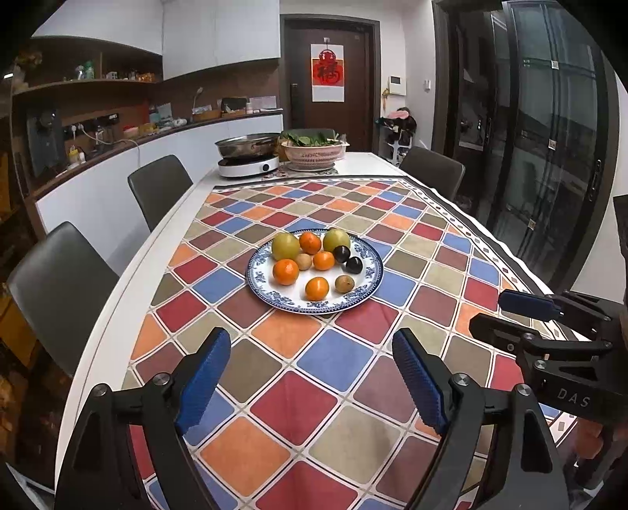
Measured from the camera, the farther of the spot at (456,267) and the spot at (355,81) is the spot at (355,81).
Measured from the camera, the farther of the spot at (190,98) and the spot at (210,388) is the spot at (190,98).
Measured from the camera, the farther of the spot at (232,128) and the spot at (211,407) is the spot at (232,128).
